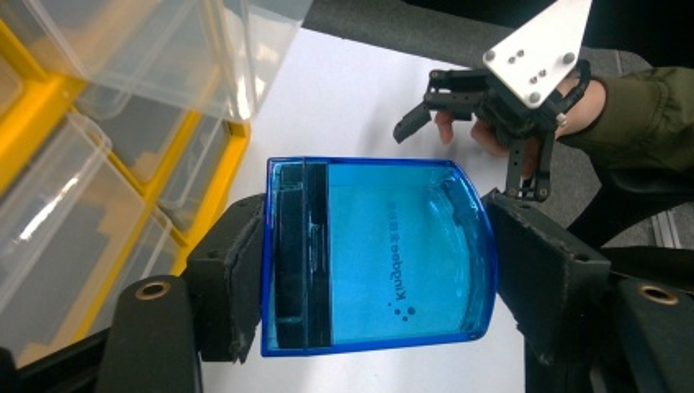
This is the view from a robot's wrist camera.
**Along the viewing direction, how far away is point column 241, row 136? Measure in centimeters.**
36.1

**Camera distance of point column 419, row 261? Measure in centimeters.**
8.5

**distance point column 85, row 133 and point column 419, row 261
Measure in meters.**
0.158

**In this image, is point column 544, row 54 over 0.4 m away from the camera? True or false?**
False

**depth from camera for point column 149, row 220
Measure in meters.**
0.231

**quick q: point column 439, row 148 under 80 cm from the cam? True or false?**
True

